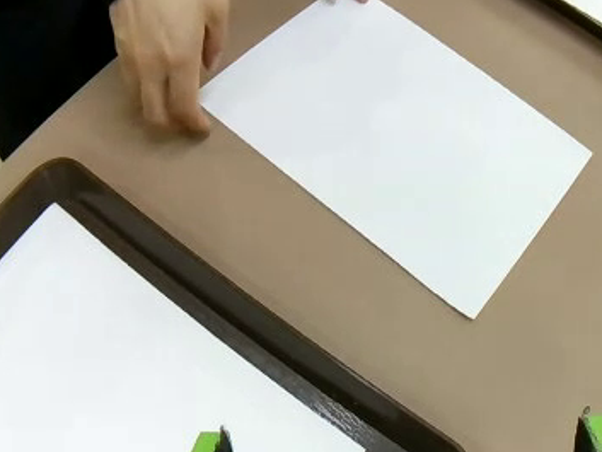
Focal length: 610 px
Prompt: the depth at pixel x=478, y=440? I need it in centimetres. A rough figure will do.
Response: 41

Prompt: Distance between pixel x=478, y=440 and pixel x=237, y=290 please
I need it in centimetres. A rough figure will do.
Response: 20

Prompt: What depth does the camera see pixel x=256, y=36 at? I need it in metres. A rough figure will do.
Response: 0.55

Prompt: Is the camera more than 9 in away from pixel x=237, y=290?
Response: yes

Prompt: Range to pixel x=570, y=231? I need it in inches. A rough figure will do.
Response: 19

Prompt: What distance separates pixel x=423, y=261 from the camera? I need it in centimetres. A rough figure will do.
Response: 47

